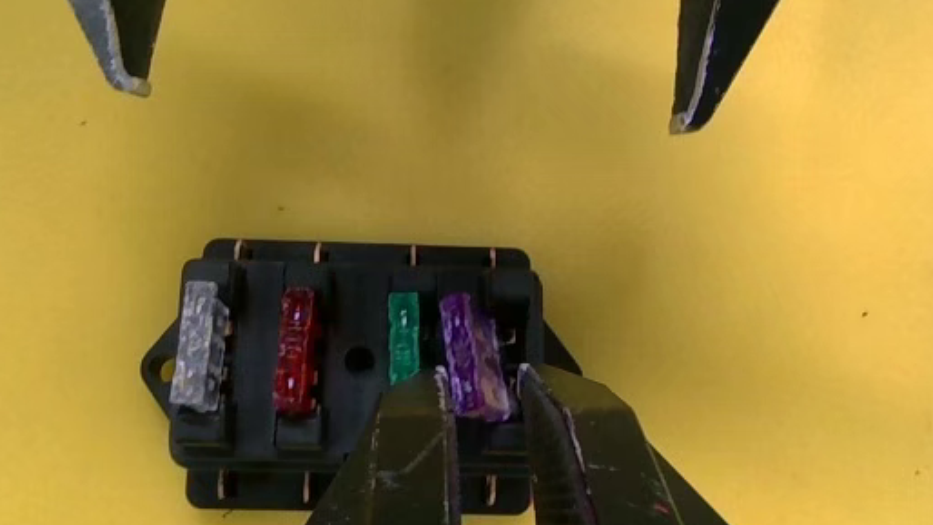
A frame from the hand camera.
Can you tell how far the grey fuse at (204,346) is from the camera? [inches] 4.6 in
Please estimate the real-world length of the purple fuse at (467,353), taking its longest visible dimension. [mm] 22 mm
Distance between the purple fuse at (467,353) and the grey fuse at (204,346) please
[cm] 4.3 cm
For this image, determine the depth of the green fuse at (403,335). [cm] 12.4 cm
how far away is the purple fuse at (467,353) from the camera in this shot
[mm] 119 mm
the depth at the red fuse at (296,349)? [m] 0.121 m
